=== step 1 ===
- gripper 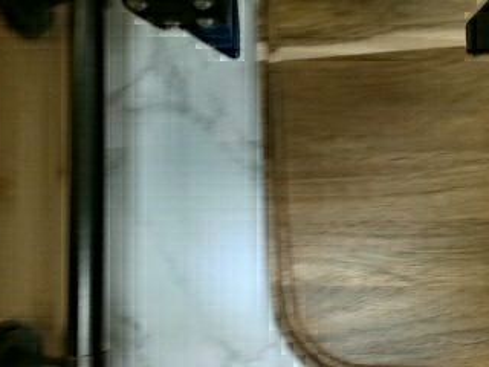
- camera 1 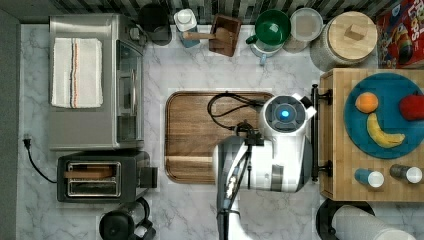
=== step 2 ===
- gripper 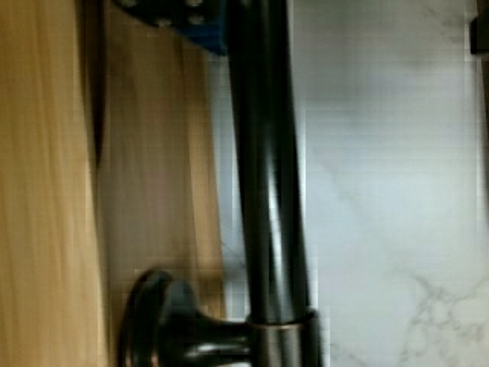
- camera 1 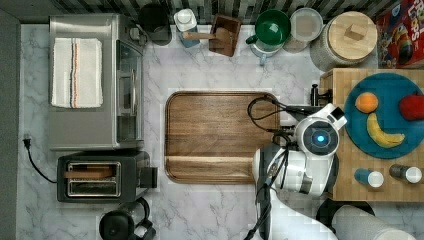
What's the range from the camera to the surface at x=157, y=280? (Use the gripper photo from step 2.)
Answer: 168 mm
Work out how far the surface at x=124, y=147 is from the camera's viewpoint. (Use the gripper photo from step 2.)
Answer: 158 mm
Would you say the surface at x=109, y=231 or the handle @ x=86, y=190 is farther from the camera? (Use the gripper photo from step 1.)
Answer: the surface at x=109, y=231
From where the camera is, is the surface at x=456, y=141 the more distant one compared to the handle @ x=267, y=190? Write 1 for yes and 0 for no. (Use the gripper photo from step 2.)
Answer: 1
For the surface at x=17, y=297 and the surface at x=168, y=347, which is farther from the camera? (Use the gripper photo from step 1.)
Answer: the surface at x=168, y=347
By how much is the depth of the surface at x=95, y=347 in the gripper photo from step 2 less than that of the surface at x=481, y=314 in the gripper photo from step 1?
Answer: 163 mm
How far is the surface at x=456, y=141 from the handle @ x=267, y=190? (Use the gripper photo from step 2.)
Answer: 120 mm
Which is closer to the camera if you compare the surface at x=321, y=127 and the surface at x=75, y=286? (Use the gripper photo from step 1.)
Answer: the surface at x=75, y=286
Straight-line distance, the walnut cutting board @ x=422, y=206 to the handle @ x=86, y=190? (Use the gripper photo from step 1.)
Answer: 206 mm
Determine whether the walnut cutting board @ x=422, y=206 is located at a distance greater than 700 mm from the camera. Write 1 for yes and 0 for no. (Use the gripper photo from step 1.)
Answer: 0
